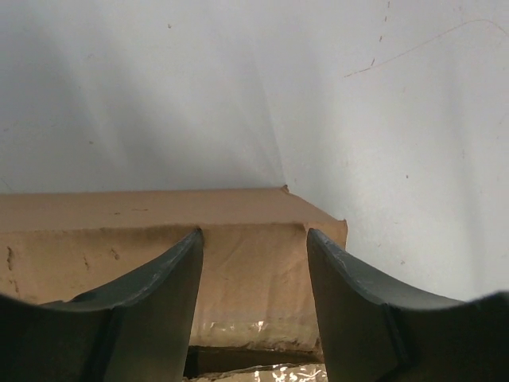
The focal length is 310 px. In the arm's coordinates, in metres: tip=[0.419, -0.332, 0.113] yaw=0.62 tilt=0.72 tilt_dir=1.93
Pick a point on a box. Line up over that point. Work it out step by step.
Box: at (67, 243)
Where the gripper would land: (252, 228)
Offset right in the image ≈ -0.084 m
Offset up in the image ≈ -0.002 m
Image right, in the arm's axes = (cos(yaw), sin(yaw)) = (cos(0.62), sin(0.62)) = (0.814, 0.581)
Image up, in the arm's axes = (-sin(yaw), cos(yaw)) = (-0.581, 0.814)
Move = offset right × image right + offset up × image up = -0.084 × (0.814, 0.581) + (-0.002) × (-0.581, 0.814) = (-0.067, -0.050) m
Target = tip + move = (0.419, -0.332) + (-0.067, -0.050) = (0.352, -0.382) m
Distance to move = √((-0.067)² + (-0.050)²) = 0.084 m
Already lined up (within 0.02 m)? 0.084 ≥ 0.02, so no
